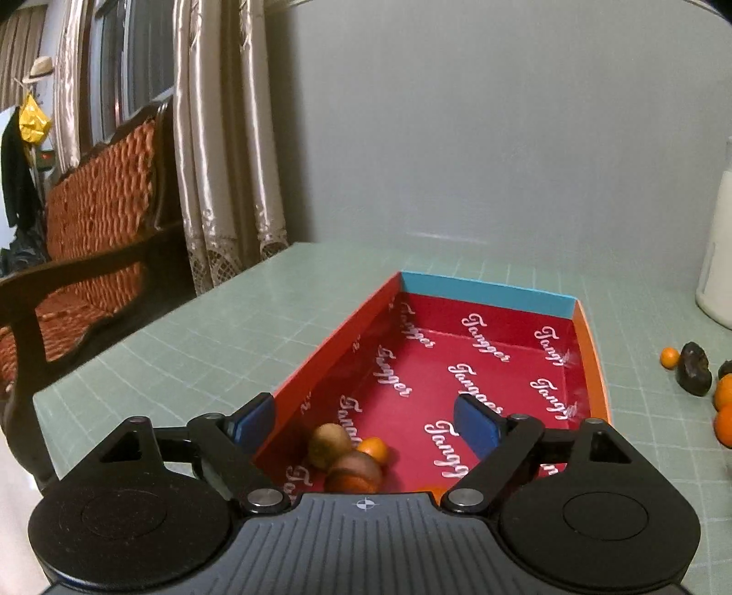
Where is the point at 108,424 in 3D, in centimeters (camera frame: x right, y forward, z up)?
(-20.8, 21.1, -8.8)

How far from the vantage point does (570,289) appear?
0.390 metres

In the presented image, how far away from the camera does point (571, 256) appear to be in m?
0.467

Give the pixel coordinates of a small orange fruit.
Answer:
(374,450)

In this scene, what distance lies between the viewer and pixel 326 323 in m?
0.348

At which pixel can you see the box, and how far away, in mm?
(486, 292), 283 mm

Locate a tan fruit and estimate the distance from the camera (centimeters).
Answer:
[330,444], 17.7 centimeters

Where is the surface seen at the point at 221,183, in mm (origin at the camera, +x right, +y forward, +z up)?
(-268, 569, 248)

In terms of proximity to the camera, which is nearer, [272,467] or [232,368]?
[272,467]

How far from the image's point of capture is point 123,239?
2.289 ft

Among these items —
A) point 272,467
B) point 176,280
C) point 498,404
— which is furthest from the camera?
point 176,280

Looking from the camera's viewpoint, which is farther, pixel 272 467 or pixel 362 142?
pixel 362 142

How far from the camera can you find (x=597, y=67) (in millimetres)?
315

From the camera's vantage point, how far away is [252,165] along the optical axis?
0.587 metres

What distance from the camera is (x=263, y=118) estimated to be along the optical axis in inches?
21.50

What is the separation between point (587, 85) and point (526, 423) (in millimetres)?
531

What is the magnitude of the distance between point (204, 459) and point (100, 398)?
0.864 feet

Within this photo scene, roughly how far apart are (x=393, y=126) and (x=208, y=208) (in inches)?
14.37

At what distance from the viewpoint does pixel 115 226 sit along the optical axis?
72.8cm
